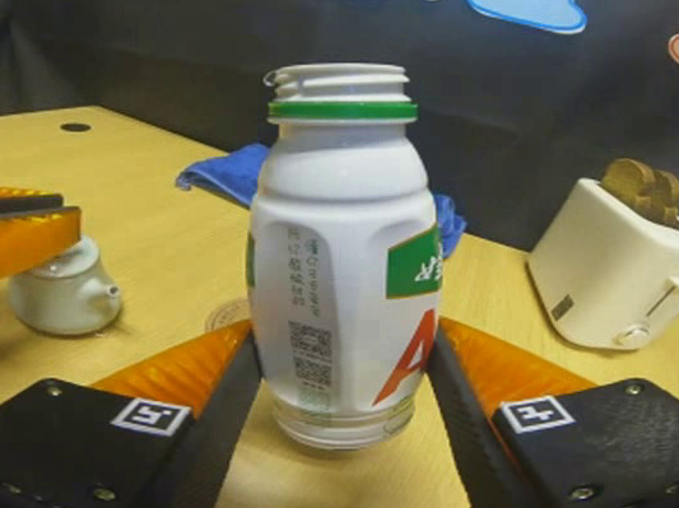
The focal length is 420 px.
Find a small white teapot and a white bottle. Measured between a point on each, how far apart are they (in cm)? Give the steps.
Small white teapot: at (64, 292), depth ~ 18.8 cm
White bottle: at (342, 213), depth ~ 9.8 cm
Difference in the image plane ~ 15.3 cm
Depth difference = 18.8 - 9.8 = 9.0 cm
Distance = sqrt(difference in the image plane**2 + depth difference**2) = sqrt(15.3**2 + 9.0**2) = 17.8 cm
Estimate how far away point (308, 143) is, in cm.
10.1
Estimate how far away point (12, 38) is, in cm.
67.0
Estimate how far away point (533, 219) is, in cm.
50.5
